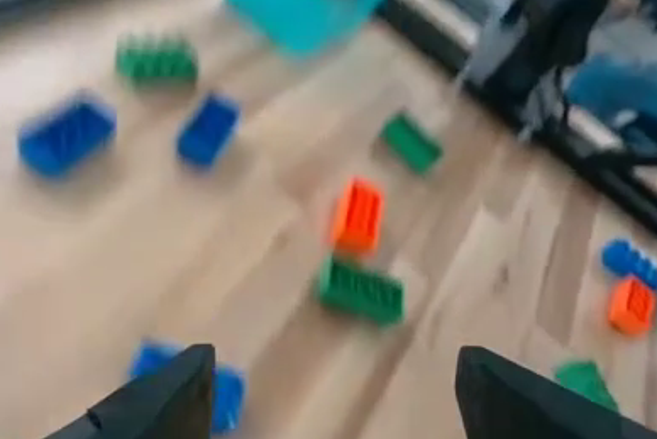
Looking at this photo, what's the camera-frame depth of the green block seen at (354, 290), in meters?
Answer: About 0.407 meters.
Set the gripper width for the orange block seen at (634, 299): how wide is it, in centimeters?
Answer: About 4.4 centimeters.
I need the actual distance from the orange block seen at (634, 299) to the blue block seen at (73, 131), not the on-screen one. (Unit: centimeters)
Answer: About 54.7 centimeters.
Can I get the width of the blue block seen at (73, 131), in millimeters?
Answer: About 37 millimeters.
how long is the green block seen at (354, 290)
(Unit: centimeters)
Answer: About 6.9 centimeters.
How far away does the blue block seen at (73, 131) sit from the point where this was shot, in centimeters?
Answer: About 37.7 centimeters.
